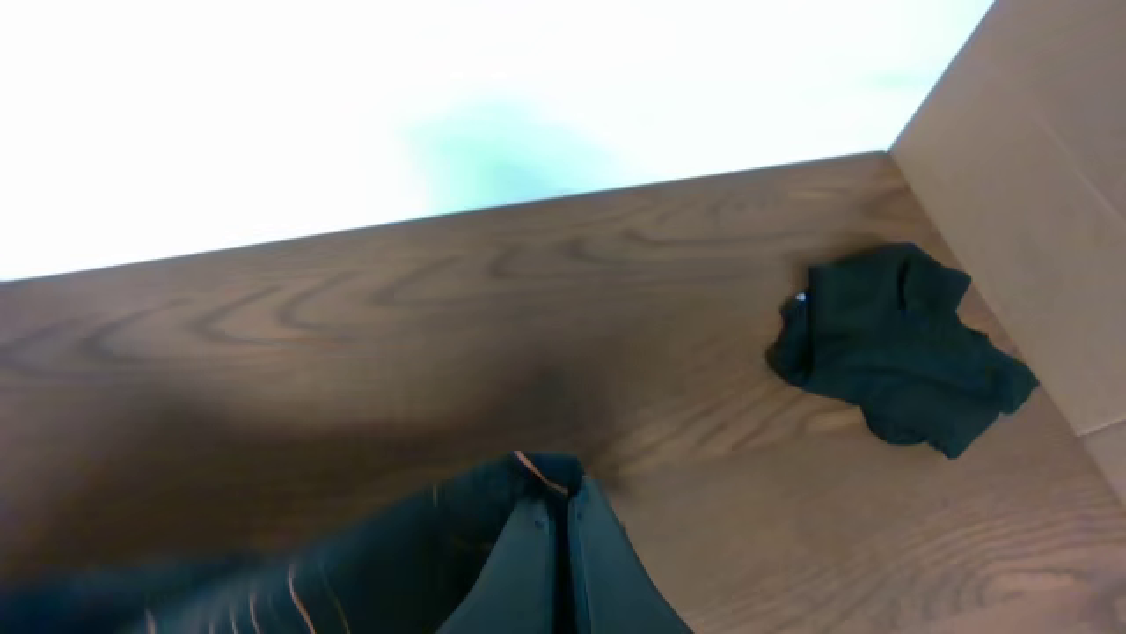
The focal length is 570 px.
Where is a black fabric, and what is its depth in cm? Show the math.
Pixel: (873, 349)
Endpoints: (866, 418), (956, 269)
Apparent size = √((956 - 866)² + (418 - 269)²) = 174 px
Actual size ≈ 18.6 cm
Depth = focal length · actual size / apparent size = 570 · 18.6 / 174 = 60.9 cm
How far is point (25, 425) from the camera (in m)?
0.56
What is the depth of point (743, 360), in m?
0.62
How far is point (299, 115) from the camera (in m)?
0.54
